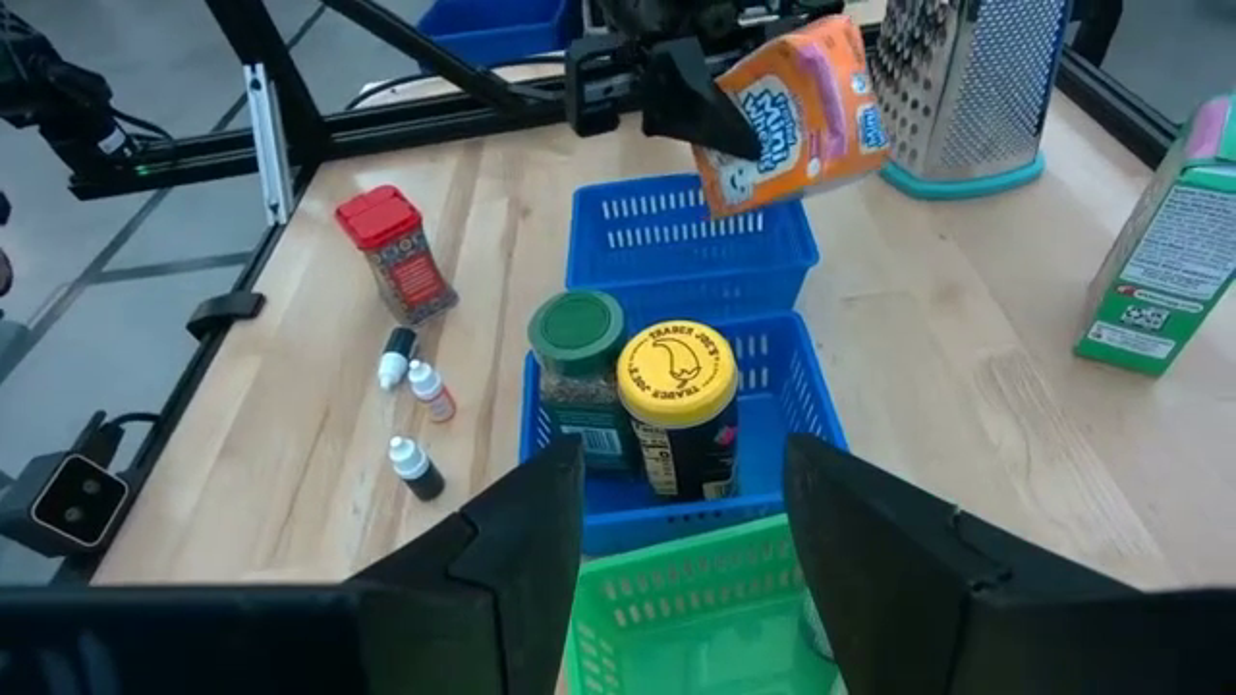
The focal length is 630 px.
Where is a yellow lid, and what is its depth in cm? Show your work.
Position in the image: (676, 363)
Opposite edges: (618, 374), (736, 374)
Size in the image = 736 - 618 = 118 px
Real size: about 4.8 cm
Depth = focal length * real size / size in the image = 630 * 4.8 / 118 = 25.6 cm
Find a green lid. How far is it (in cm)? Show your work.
Position in the image: (576, 327)
Opposite edges: (530, 333), (622, 333)
Size in the image = 622 - 530 = 92 px
Real size: about 4.3 cm
Depth = focal length * real size / size in the image = 630 * 4.3 / 92 = 29.4 cm
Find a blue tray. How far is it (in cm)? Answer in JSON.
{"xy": [632, 522], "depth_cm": 27.3}
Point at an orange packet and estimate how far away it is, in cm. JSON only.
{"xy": [800, 89], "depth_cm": 28.4}
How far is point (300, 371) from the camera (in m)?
0.452
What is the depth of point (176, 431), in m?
0.430
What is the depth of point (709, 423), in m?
0.255
